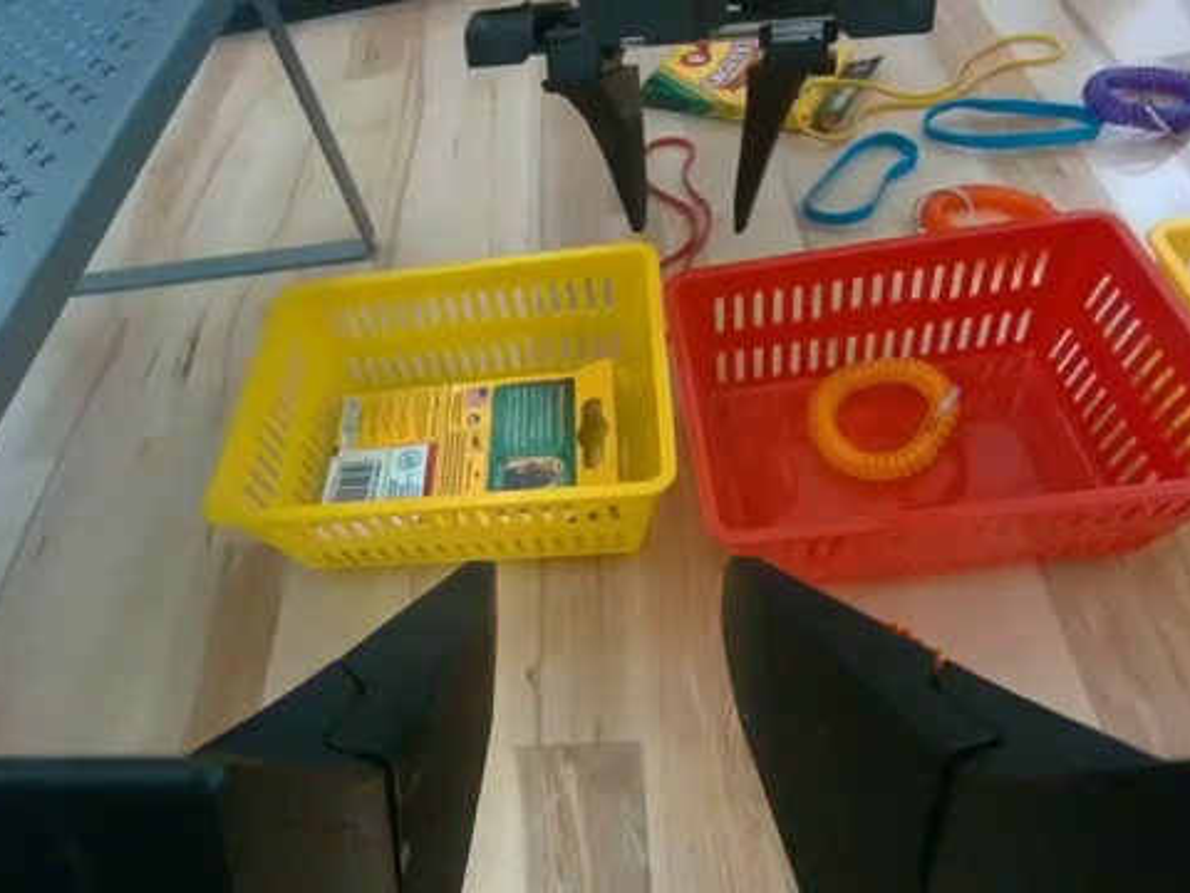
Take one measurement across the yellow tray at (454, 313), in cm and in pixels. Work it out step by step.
True size ≈ 11.4 cm
Edge pixels: (430, 269), (446, 561)
Apparent size = √((446 - 430)² + (561 - 269)²) = 292 px
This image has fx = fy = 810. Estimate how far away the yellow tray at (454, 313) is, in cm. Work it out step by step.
Depth = focal length × true size / apparent size = 810 × 11.4 / 292 = 31.6 cm
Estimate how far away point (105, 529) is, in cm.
34.0
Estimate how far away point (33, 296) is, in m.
0.186
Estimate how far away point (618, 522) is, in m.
0.258
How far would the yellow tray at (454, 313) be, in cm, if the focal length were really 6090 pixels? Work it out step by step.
Depth = focal length × true size / apparent size = 6090 × 11.4 / 292 = 237.8 cm
